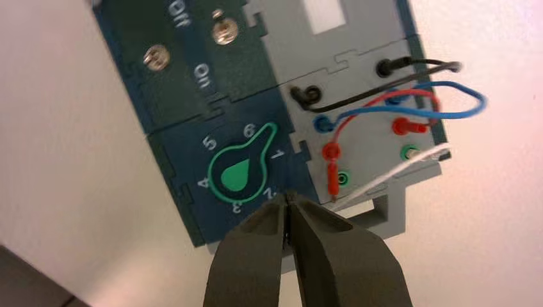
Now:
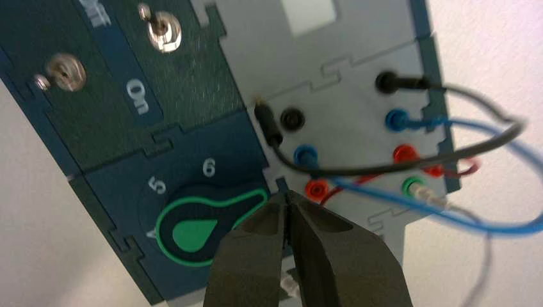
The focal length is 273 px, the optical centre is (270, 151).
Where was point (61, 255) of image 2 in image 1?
[115, 224]
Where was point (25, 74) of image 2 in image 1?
[131, 58]
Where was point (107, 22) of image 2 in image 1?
[187, 25]
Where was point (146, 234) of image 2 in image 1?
[197, 182]
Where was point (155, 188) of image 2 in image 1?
[207, 145]
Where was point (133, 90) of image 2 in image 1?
[200, 71]
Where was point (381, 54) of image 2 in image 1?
[379, 48]
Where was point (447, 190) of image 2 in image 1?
[439, 158]
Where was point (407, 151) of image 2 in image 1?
[403, 123]
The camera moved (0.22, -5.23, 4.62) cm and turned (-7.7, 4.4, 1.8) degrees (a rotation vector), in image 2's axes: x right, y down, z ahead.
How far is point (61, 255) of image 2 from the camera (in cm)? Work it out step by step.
In image 1: (115, 224)
Lens distortion: small
With the camera's turn undone = (115, 224) rotated by (7.7, -4.4, -1.8) degrees = (93, 194)
Parallax in y = 194 - 255 = -61 px
Pixels from centre = 194 - 151 = 43 px
Depth = (focal length × move down - pixels from centre × move ahead) / parallax = (273 × (-5.23) - 43 × 4.62) / (-61) = (-1427.79 - 198.66) / (-61) = -1626.45 / (-61) = 26.7 cm
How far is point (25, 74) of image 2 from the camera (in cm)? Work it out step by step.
In image 1: (131, 58)
Lens distortion: small
With the camera's turn undone = (131, 58) rotated by (7.7, -4.4, -1.8) degrees = (90, 15)
Parallax in x = 90 - 25 = 65 px
Pixels from centre = 90 - 270 = -180 px
Depth = (focal length × move right - pixels from centre × move ahead) / parallax = (273 × 0.22 - (-180) × 4.62) / 65 = (60.06 - (-831.6)) / 65 = 891.66 / 65 = 13.7 cm
